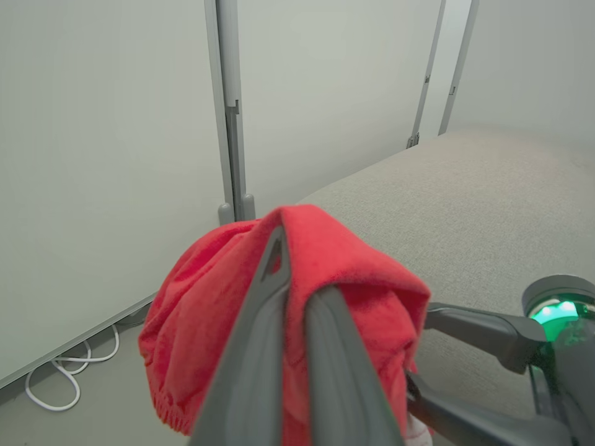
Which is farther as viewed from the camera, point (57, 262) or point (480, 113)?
point (480, 113)

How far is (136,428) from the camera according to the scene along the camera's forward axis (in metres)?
0.575

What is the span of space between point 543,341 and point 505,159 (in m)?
0.785

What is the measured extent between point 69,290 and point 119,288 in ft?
0.334

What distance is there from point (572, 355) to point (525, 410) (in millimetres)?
287

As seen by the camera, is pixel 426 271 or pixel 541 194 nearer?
pixel 426 271

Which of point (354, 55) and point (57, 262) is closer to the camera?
point (57, 262)

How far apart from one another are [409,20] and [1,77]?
1.231 meters

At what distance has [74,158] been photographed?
1.711ft

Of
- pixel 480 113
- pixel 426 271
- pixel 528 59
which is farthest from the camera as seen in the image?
pixel 480 113

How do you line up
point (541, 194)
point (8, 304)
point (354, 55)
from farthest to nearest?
point (354, 55)
point (541, 194)
point (8, 304)

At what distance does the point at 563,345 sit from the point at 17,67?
0.669 metres

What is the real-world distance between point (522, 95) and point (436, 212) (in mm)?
959

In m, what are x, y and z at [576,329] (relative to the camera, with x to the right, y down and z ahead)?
(0.133, 0.051, 0.137)

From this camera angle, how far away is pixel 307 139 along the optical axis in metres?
0.961

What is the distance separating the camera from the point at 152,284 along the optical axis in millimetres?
746

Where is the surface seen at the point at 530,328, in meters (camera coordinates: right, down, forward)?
(0.118, 0.053, 0.148)

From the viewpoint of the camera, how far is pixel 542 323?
155 millimetres

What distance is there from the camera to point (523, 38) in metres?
1.035

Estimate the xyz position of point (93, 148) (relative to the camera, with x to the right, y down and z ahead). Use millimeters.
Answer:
(-367, -134, 538)

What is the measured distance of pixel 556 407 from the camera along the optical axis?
0.122m

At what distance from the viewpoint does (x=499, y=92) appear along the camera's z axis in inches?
46.07

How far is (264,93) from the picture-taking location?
76.5 centimetres
